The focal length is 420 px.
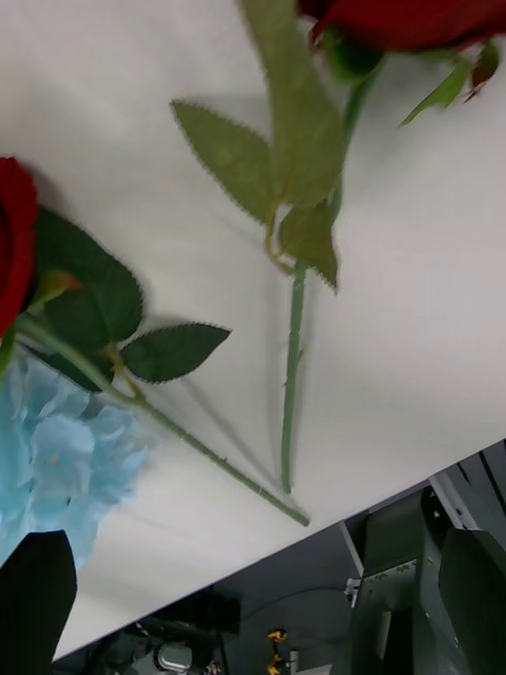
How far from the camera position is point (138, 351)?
213 millimetres

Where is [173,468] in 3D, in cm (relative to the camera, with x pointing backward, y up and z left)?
(-29.8, -9.4, 5.4)

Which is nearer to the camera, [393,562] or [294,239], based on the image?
[294,239]

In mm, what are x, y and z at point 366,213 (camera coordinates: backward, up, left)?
(-172, 52, -49)

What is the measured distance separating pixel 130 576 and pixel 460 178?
46.2cm

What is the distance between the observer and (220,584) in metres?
2.250

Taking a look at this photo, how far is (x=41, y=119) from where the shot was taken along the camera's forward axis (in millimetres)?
154

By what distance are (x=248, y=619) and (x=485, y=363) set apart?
294.6 centimetres

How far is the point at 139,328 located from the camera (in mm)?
216

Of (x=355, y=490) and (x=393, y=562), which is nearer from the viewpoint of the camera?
(x=355, y=490)

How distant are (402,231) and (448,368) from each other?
0.091 metres

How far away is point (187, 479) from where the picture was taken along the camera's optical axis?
1.004 feet

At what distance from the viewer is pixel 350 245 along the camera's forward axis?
18.1 centimetres

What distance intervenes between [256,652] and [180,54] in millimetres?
3768

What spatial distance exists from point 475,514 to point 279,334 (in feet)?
1.640

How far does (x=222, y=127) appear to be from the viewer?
0.150m

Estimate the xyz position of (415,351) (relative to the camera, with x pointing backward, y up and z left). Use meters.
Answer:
(-0.219, -0.007, -0.089)

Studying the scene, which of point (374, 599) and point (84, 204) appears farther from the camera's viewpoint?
point (374, 599)

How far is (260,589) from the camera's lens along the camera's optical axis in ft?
7.452

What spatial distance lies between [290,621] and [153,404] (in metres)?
2.920

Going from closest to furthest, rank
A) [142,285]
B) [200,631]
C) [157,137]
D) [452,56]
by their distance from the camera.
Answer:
1. [452,56]
2. [157,137]
3. [142,285]
4. [200,631]

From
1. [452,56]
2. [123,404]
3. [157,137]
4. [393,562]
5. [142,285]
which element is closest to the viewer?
[452,56]

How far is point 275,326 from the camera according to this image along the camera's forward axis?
0.694 ft
